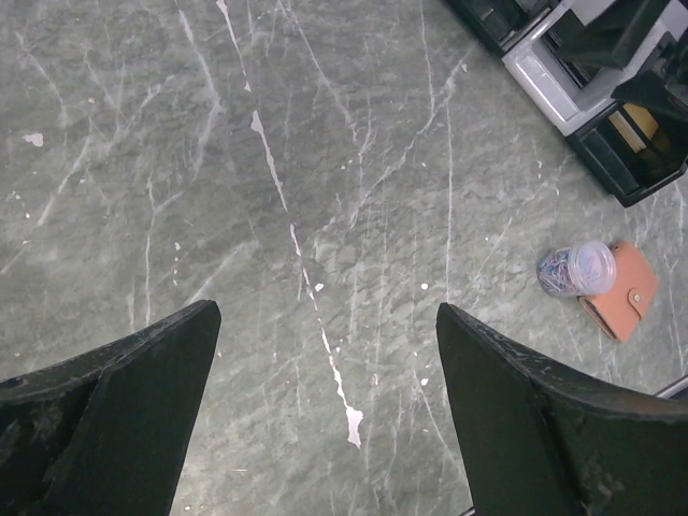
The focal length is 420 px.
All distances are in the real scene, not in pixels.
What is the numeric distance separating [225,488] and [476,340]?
1.035 feet

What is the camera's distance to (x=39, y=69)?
339 millimetres

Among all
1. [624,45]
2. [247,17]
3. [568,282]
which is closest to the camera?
[624,45]

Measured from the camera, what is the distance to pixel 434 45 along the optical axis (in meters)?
0.481

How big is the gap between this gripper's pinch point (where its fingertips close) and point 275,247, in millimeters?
246

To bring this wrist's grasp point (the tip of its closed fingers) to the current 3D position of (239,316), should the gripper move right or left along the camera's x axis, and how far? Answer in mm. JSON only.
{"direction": "left", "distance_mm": 91}

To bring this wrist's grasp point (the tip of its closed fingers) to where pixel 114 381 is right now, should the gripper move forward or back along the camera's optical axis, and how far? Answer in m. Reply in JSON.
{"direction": "back", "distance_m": 0.066}

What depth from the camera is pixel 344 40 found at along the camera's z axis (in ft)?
1.446

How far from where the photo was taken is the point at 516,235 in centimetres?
48.2

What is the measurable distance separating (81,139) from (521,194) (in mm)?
453

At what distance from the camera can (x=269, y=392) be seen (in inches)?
14.36

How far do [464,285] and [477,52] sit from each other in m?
0.284

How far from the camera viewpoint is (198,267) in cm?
35.9

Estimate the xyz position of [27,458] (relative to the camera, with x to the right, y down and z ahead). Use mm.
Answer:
(-46, 29, 61)

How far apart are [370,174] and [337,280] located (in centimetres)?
11.4

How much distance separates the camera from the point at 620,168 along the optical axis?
1.633ft

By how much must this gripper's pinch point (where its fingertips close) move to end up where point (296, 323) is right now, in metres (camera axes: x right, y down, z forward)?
(-0.044, 0.038, 0.232)

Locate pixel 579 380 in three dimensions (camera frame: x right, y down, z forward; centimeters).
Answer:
(4.6, 2.3, 8.2)

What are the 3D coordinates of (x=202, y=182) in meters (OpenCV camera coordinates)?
(-0.124, -0.069, 0.371)

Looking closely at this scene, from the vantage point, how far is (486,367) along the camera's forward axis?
0.332ft

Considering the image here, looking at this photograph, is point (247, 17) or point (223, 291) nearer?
point (223, 291)

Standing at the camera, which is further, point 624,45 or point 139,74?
point 139,74

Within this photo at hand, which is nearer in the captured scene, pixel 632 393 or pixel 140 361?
pixel 632 393

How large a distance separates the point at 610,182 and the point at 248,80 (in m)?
0.436

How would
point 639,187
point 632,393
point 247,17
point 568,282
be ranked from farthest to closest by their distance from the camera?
point 639,187 > point 568,282 > point 247,17 > point 632,393

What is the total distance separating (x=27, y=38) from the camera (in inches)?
13.35

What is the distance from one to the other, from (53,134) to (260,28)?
0.212 meters
